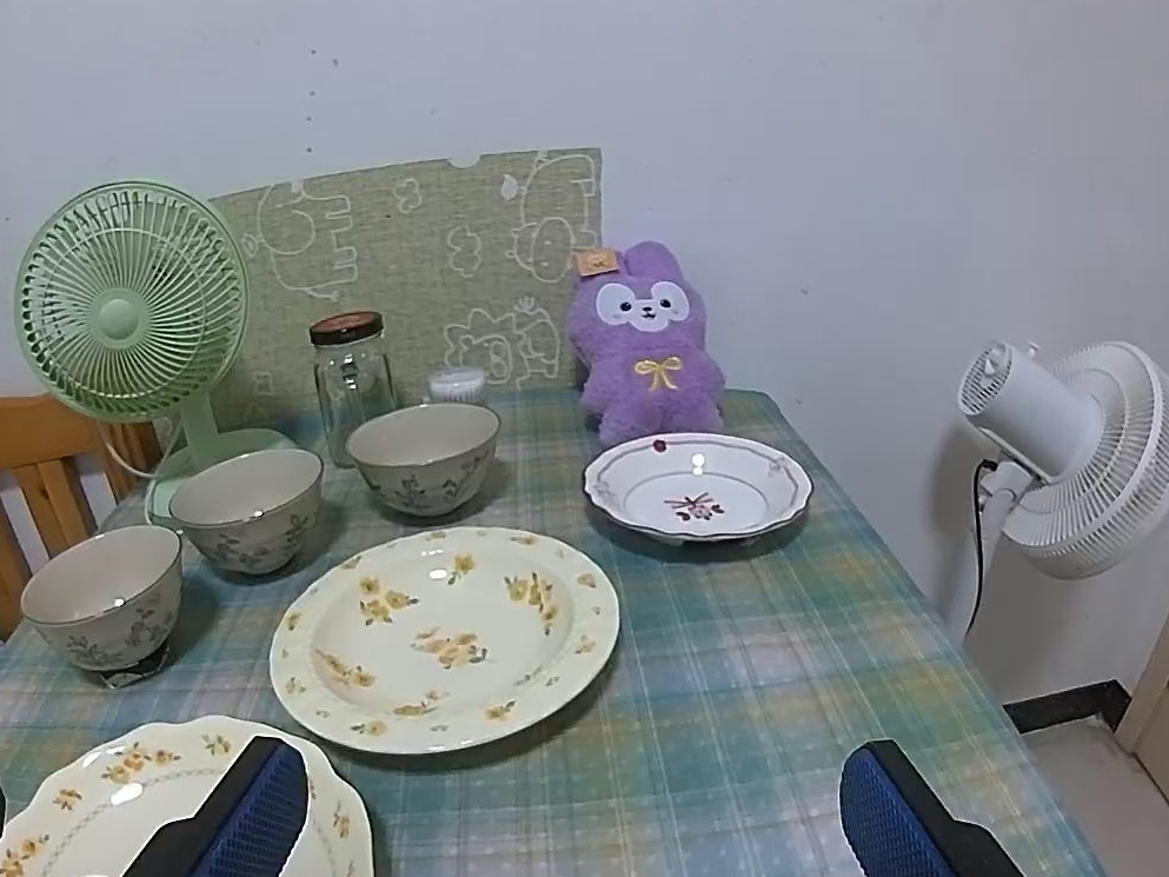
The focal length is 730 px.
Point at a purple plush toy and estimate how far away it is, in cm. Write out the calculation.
Position in the image: (638, 323)
Endpoints: (581, 357), (705, 331)
Apparent size = √((705 − 581)² + (357 − 331)²) = 127 px
Physical size ≈ 12.3 cm
Distance = focal length × physical size ÷ apparent size = 730 × 12.3 ÷ 127 = 70.7 cm
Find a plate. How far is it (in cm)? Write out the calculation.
Position in the image: (456, 636)
Endpoints: (272, 683), (616, 597)
Apparent size = √((616 − 272)² + (683 − 597)²) = 355 px
Physical size ≈ 20.3 cm
Distance = focal length × physical size ÷ apparent size = 730 × 20.3 ÷ 355 = 41.7 cm
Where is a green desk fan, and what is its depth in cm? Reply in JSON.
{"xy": [128, 291], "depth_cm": 47.6}
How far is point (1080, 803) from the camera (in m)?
1.039
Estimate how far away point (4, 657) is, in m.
0.445
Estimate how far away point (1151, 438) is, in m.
0.553
